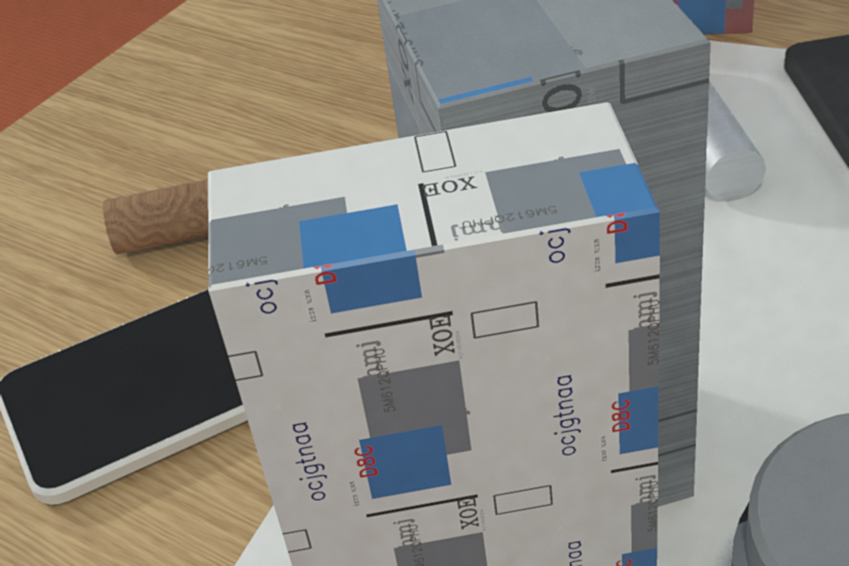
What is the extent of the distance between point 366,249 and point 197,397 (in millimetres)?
254

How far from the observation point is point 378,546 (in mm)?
303

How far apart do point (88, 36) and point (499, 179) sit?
238.9 cm

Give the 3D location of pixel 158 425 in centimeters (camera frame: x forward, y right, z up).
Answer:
(47.7, -10.0, -5.4)

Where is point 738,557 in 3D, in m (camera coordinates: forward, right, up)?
(0.316, 0.078, -0.068)

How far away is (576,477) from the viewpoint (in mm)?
296

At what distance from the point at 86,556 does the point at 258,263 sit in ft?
0.779

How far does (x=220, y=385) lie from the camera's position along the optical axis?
490mm

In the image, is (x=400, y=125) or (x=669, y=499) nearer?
(x=400, y=125)

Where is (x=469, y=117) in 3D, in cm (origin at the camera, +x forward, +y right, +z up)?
(31.3, 1.1, 4.1)

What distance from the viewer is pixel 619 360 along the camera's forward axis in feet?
0.897

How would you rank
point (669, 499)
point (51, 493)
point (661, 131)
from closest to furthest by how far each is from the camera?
1. point (661, 131)
2. point (669, 499)
3. point (51, 493)

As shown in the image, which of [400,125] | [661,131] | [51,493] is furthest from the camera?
[51,493]

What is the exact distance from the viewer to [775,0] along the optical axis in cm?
67.8

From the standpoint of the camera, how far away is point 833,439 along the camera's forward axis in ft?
1.038

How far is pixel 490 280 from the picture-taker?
0.254 m

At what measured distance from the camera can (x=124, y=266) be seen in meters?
0.569

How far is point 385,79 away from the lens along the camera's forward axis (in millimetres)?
663

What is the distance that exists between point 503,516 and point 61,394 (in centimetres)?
25.3

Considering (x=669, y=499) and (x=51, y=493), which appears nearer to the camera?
(x=669, y=499)

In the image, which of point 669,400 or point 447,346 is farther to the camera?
point 669,400

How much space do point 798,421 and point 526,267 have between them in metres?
0.236
